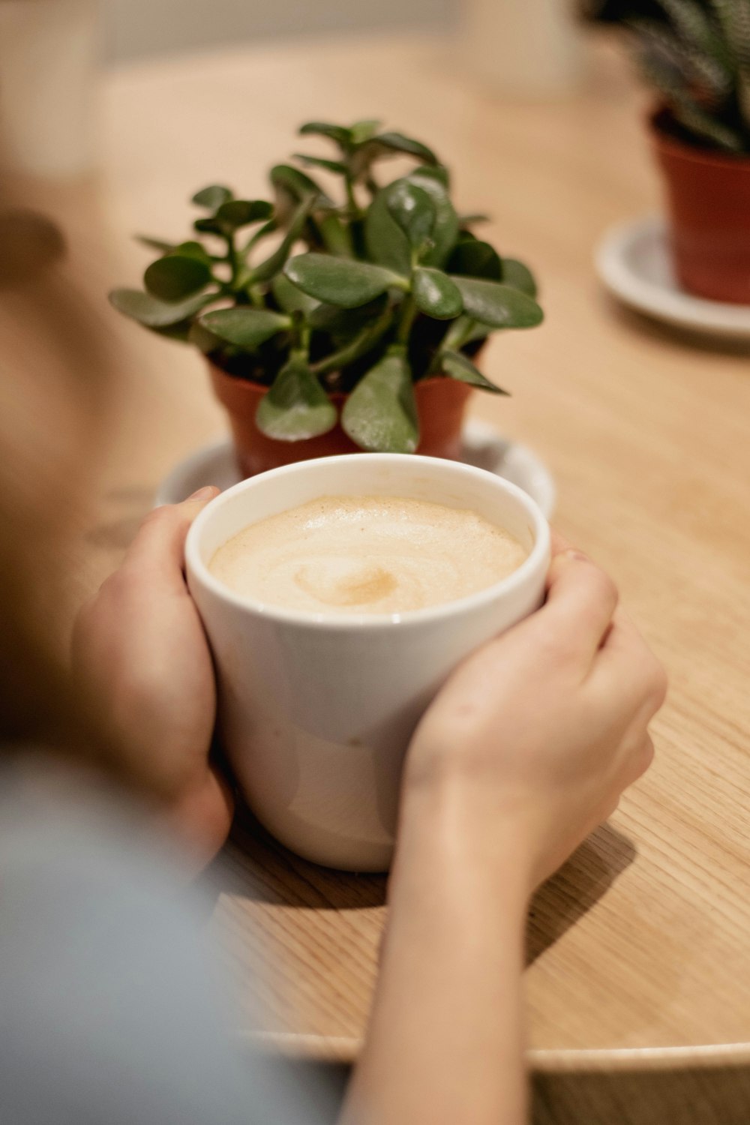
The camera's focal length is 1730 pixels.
Hey, how wide's the jade plant at column 337, row 289?

Close to 13.9 cm.

Let me know the length of the white ceramic mug at column 344, row 666.

I make the white ceramic mug at column 344, row 666 about 10.8 cm.

Please estimate the real-world length of the white saucer at column 475, row 452, taking its longest visible dimension.

I'd guess 14.0 cm.

Camera-to-white ceramic mug at column 344, row 666 range?

It's about 44.4 cm away.

